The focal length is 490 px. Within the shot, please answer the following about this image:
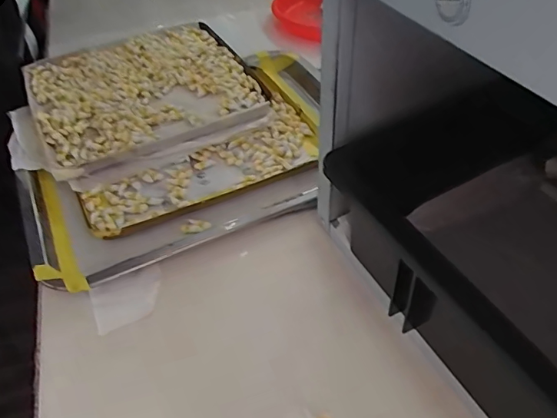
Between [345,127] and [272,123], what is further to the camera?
[272,123]

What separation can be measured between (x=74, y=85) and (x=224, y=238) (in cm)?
28.0

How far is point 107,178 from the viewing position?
46.1 cm

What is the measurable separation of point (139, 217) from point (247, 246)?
10.1cm

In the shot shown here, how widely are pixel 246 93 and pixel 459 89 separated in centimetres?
23.5

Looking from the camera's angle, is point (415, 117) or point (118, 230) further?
point (118, 230)

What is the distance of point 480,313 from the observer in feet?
0.83

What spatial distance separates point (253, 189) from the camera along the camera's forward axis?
45.6 centimetres

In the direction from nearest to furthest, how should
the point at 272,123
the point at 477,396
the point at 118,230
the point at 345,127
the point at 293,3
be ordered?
the point at 477,396 → the point at 345,127 → the point at 118,230 → the point at 272,123 → the point at 293,3

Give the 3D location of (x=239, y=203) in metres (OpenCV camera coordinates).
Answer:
(-0.036, -0.005, 0.444)

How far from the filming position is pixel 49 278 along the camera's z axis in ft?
1.27

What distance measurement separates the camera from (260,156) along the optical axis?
484 millimetres

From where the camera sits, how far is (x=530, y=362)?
233mm

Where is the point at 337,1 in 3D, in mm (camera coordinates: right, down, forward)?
(34, -120, 282)

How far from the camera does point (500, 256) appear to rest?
1.249 feet

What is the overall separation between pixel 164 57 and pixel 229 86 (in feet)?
0.31

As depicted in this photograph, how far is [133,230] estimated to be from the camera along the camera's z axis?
1.384 feet

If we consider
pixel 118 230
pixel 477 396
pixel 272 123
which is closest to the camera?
pixel 477 396

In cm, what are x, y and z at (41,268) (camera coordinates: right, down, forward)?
(-18.8, 4.7, 38.7)

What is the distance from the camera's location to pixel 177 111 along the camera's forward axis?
50.9 centimetres

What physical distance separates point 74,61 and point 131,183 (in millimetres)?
218

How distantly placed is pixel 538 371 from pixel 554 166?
244 millimetres

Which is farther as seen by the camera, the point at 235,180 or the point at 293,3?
the point at 293,3
